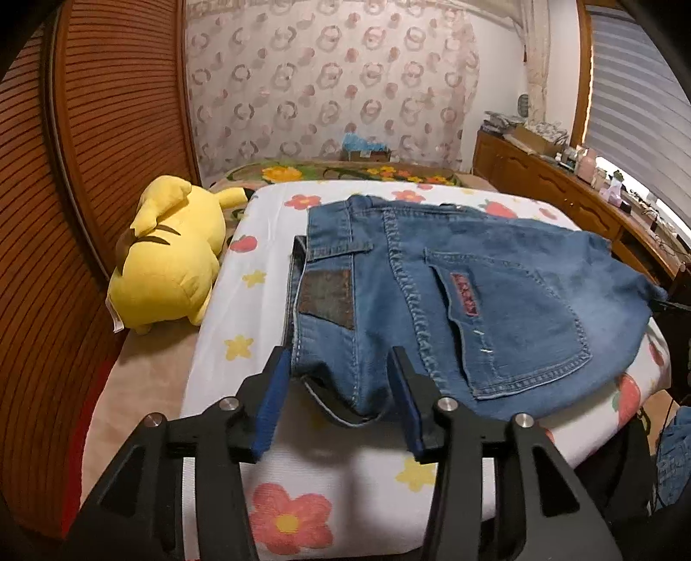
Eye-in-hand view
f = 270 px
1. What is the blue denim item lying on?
It is lying on a white cloth printed with flowers and strawberries.
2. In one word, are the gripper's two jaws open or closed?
Open
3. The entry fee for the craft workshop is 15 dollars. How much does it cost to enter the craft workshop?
15 dollars
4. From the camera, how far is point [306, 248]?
Estimated at 25.1 centimeters.
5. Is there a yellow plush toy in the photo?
Yes, there is.
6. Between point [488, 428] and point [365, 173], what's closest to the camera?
Closer: point [488, 428]
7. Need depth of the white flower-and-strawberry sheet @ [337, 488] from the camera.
It's roughly 12.3 centimeters from the lens.
